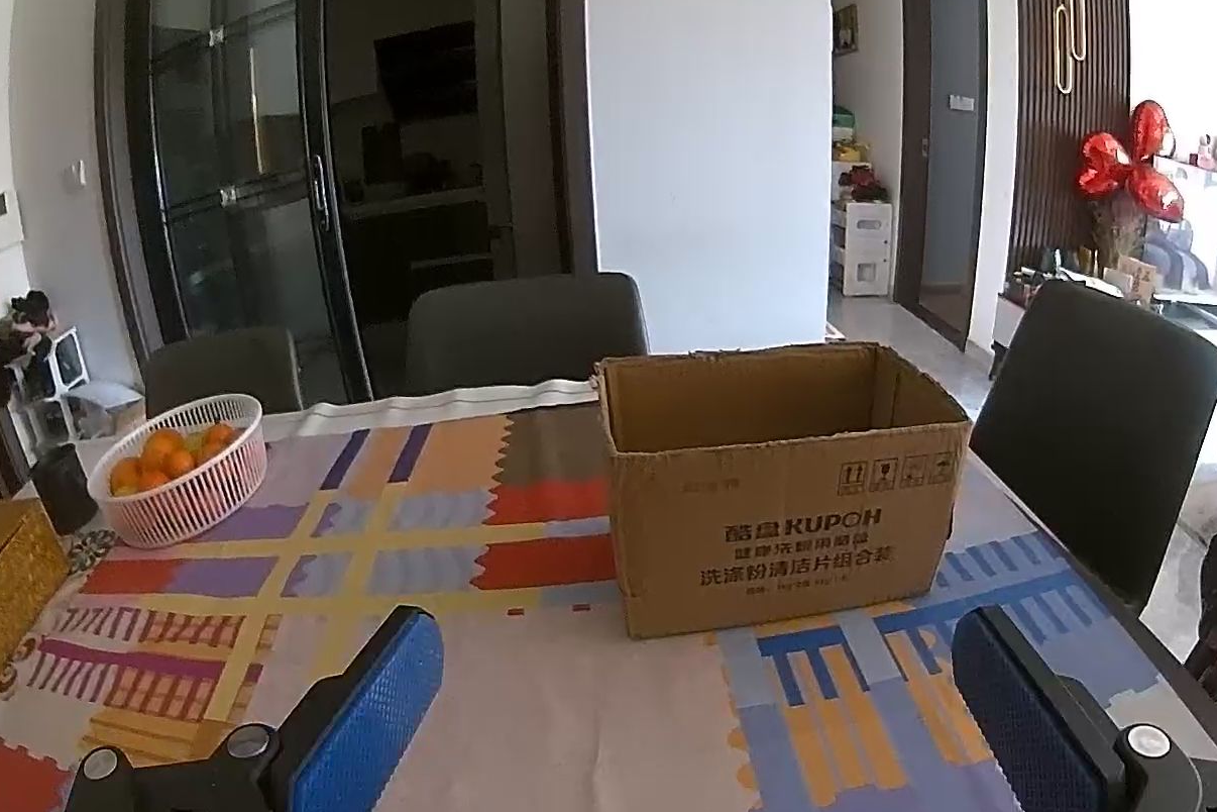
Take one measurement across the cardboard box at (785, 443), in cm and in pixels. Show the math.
Real size ≈ 20.4 cm
Edges: (774, 347), (806, 616)
Apparent size = √((806 - 774)² + (616 - 347)²) = 271 px
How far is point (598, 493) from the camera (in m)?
0.576
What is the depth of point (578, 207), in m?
1.405
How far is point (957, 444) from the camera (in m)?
0.368
